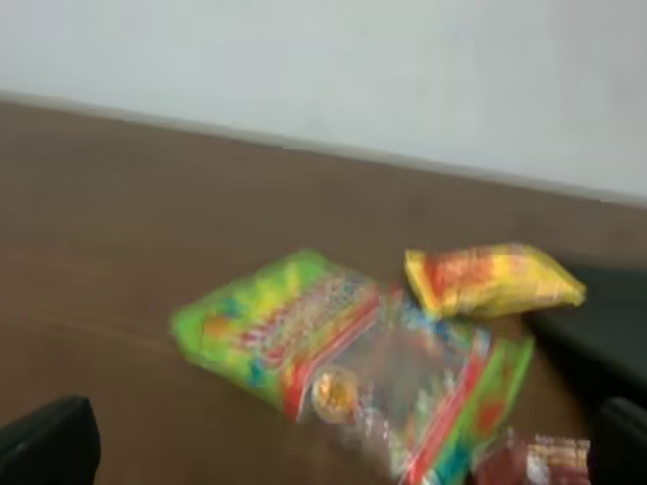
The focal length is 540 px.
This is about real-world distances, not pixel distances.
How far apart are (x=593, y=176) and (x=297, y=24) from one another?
36.5 cm

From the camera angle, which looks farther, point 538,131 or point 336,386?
point 538,131

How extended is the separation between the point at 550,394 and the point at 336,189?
0.927 ft

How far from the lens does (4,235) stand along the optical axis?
40.6 centimetres

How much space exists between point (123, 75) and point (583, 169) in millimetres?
524

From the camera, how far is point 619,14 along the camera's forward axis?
50.3cm

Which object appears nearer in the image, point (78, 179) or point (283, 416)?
point (283, 416)

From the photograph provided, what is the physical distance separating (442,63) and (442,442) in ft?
1.323

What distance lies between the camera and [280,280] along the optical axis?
385 millimetres

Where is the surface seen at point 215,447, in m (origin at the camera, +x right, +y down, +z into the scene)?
(-0.055, 0.105, 0.278)

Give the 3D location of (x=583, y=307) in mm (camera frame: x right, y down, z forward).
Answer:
(196, 49, 398)

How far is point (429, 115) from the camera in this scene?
580 millimetres

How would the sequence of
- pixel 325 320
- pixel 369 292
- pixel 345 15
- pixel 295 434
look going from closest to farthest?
pixel 295 434 → pixel 325 320 → pixel 369 292 → pixel 345 15

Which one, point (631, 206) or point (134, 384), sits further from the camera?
point (631, 206)

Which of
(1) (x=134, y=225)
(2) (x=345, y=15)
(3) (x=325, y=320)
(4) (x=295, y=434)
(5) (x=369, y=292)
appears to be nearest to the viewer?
(4) (x=295, y=434)

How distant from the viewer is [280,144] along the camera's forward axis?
0.611 meters

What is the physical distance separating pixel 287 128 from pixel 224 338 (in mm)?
342

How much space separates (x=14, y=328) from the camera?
13.02 inches

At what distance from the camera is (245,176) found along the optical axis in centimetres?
53.4

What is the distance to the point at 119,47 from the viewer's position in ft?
1.923

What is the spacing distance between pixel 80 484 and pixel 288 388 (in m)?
0.207

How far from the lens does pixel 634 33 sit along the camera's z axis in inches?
20.07

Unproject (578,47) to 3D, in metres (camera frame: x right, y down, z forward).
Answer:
(0.255, -0.195, 0.524)
